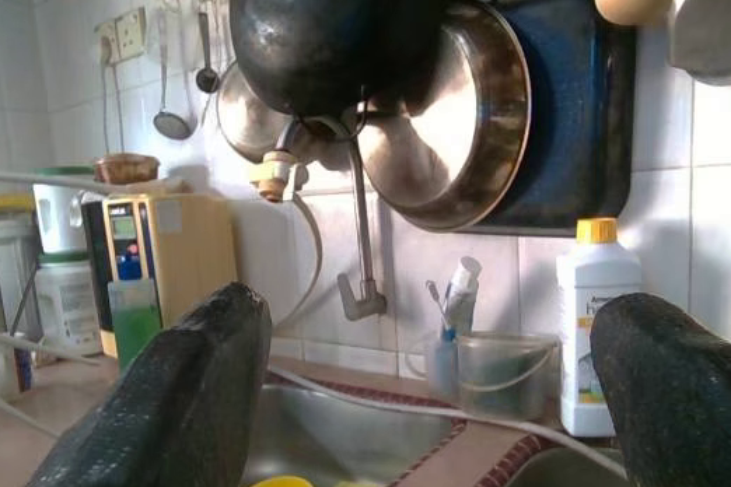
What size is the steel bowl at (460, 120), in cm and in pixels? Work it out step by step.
Physical size ≈ 23.8 cm
Endpoints: (391, 205), (520, 48)
Size in pixels = √((520 − 391)² + (205 − 48)²) = 203 px
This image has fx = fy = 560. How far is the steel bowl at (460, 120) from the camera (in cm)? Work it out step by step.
Depth = focal length × physical size / size in pixels = 560 × 23.8 / 203 = 65.7 cm
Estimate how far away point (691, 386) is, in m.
0.070
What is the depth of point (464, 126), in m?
0.613
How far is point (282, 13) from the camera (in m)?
0.616
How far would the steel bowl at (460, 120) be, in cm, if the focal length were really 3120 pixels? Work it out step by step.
Depth = focal length × physical size / size in pixels = 3120 × 23.8 / 203 = 365.8 cm
